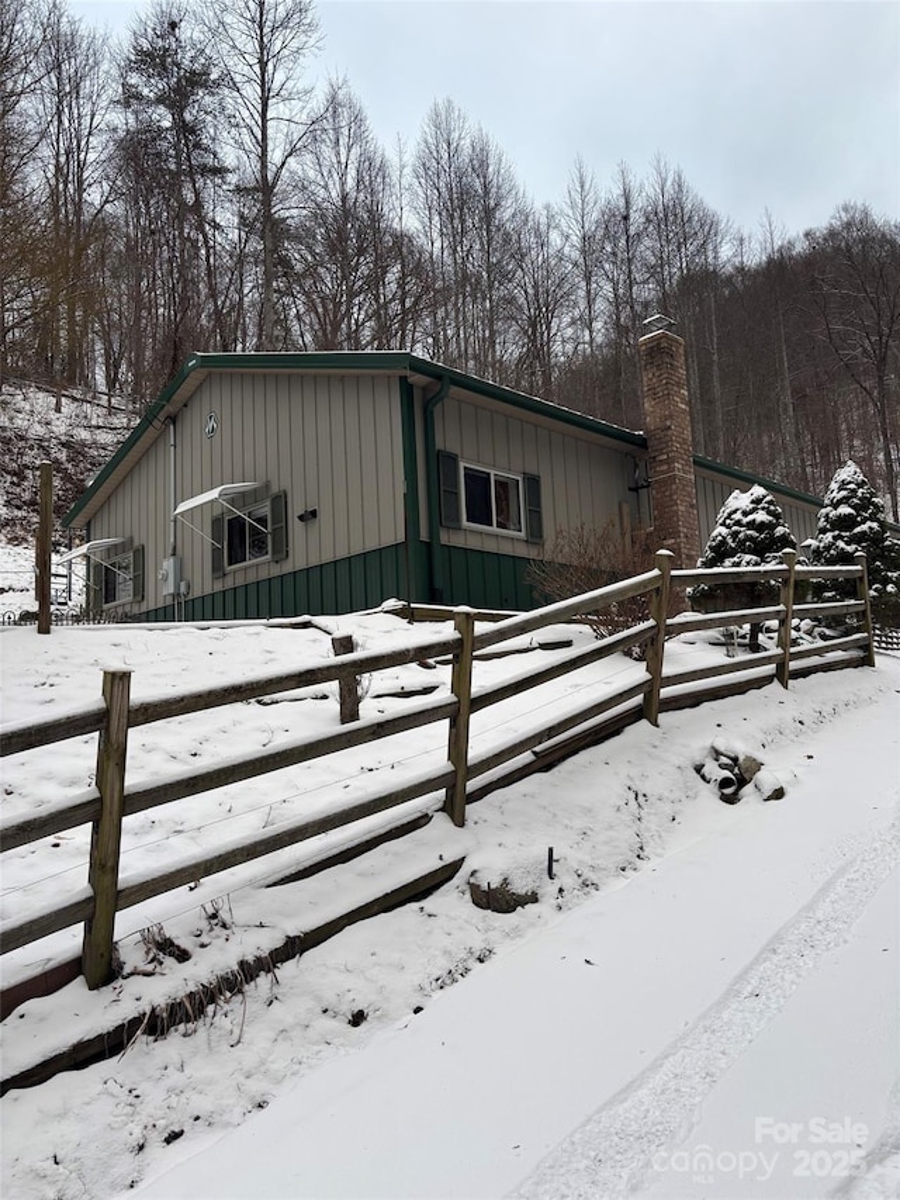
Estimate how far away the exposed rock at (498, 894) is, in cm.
352.1
